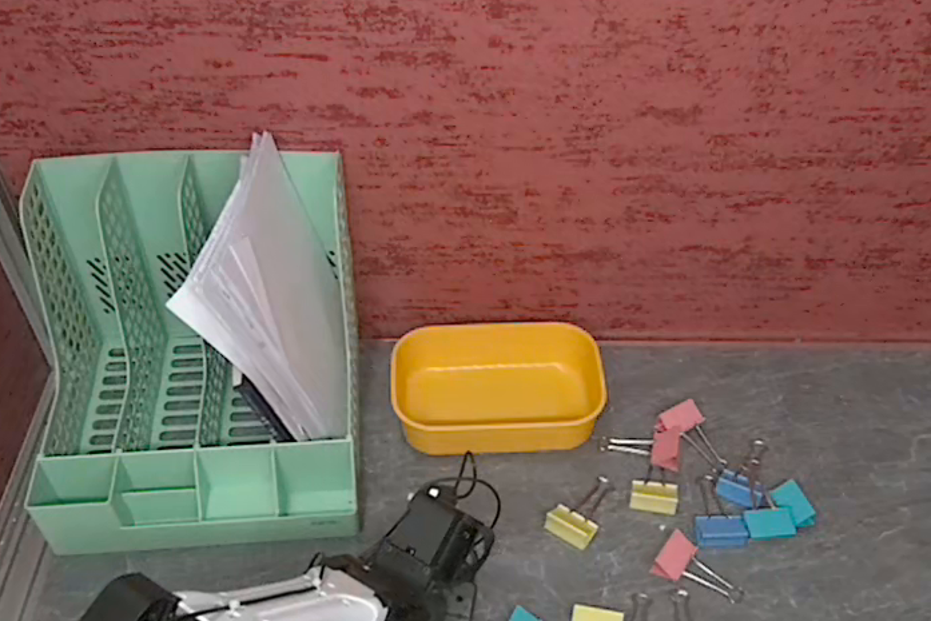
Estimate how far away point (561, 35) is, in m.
0.943
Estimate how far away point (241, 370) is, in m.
0.947
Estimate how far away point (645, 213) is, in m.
1.115
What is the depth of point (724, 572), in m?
1.028
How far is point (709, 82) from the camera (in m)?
0.984
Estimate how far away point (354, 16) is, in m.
0.932
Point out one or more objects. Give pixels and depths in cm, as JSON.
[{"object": "pink binder clip top", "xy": [685, 416], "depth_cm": 113.8}, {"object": "white paper stack", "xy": [263, 279], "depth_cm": 95.2}, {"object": "teal binder clip", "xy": [794, 497], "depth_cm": 105.9}, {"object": "green file organizer", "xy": [155, 436], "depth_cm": 113.2}]
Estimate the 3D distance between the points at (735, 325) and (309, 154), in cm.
58.2
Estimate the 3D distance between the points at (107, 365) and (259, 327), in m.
0.352
